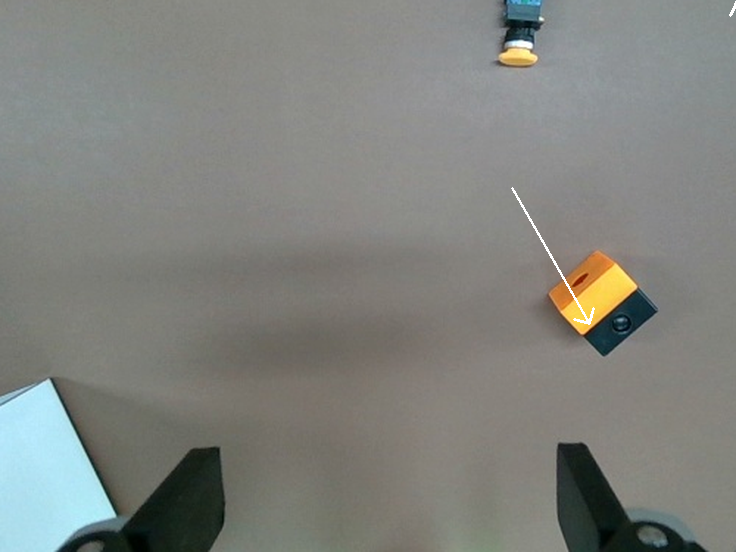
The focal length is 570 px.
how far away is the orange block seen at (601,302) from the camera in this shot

55.0cm

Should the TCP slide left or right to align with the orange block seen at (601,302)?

right

